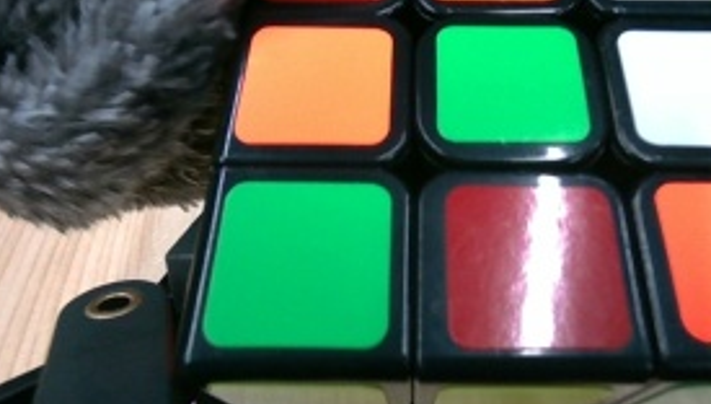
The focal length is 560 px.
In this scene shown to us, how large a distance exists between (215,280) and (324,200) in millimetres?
15

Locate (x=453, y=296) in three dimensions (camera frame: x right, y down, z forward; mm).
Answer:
(11, 10, 59)

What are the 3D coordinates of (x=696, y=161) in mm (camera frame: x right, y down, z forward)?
(41, -5, 63)

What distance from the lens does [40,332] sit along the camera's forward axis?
0.189 metres

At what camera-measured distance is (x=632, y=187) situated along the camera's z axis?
0.067 meters

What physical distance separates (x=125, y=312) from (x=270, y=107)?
33 mm

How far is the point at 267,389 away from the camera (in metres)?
0.063

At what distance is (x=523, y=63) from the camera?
0.072m

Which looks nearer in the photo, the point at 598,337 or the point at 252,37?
the point at 598,337

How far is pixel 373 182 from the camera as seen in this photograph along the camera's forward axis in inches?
2.64

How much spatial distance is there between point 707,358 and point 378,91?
0.049 metres

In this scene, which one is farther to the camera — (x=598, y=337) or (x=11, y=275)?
(x=11, y=275)

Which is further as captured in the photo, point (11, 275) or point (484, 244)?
point (11, 275)

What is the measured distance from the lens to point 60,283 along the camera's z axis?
7.75 inches

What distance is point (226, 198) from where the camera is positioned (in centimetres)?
6.8

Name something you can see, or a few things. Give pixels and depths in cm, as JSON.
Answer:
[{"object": "cube", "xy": [531, 247], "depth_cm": 6.1}]

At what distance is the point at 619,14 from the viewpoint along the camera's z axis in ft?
0.245
